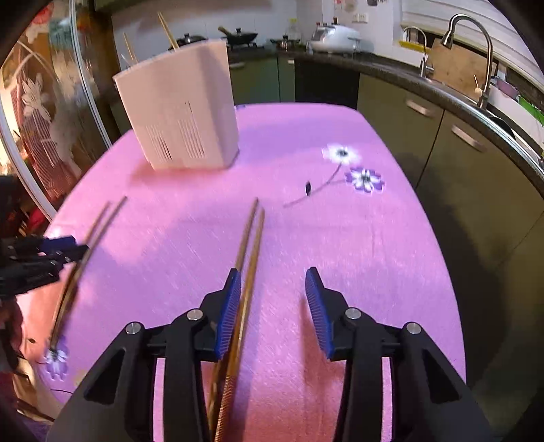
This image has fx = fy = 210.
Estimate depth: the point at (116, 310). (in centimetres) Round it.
about 14 cm
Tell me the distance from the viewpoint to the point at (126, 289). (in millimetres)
about 153 mm
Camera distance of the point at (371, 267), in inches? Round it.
about 6 in
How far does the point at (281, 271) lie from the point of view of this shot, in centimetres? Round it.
about 16 cm
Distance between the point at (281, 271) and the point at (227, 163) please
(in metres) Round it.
about 0.16 m
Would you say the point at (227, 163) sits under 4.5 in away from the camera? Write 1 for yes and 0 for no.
0
